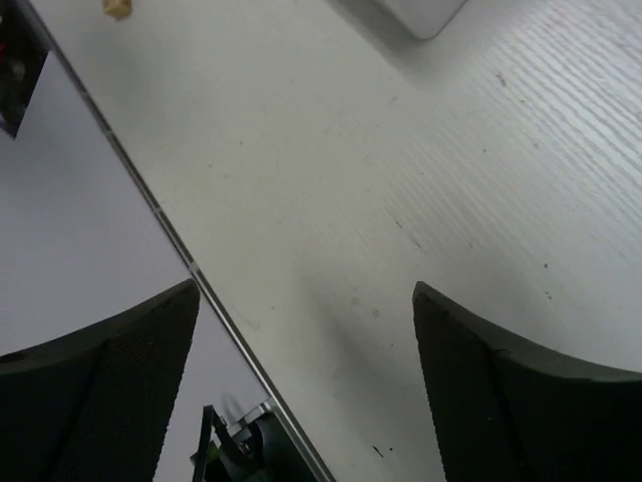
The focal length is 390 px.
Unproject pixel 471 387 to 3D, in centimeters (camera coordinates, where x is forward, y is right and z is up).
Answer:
(9.2, 3.5, -3.3)

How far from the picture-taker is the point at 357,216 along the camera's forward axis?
0.825 feet

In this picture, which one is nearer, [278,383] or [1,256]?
[278,383]

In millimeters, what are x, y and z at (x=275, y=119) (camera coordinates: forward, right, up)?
(275, -32, 89)

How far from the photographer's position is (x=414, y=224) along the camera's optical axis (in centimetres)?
23.4

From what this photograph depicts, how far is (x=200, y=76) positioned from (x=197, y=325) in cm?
20.2

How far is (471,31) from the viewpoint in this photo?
20.8cm

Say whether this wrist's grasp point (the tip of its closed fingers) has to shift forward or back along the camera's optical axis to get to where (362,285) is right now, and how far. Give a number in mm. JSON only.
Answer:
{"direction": "forward", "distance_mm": 105}

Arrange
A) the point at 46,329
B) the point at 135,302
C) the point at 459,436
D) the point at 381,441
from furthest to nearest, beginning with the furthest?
the point at 46,329 > the point at 135,302 > the point at 381,441 > the point at 459,436

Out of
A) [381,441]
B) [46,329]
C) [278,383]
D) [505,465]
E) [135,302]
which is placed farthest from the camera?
[46,329]

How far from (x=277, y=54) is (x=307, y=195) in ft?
0.326

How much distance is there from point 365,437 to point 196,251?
0.193 metres

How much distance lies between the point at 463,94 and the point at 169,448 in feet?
1.265

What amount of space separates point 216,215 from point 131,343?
221 millimetres

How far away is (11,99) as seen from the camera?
1.437 feet

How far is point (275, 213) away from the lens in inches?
11.12

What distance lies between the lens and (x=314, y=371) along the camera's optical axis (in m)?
0.279

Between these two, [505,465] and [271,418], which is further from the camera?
[271,418]

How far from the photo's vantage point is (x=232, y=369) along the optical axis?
1.044 ft

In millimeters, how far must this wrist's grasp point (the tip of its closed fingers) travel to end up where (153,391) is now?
62

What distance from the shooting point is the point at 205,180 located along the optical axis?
1.027 feet

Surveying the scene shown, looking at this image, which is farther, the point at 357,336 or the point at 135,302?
the point at 135,302

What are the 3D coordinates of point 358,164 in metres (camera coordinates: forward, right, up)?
(0.248, 0.023, 0.052)

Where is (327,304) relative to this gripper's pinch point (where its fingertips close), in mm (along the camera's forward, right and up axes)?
(119, 11, -23)

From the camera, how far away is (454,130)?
0.218m

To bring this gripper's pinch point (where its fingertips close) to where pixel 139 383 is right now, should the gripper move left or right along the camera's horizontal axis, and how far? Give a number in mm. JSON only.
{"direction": "left", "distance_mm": 41}

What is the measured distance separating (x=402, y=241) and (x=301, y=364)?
0.387ft
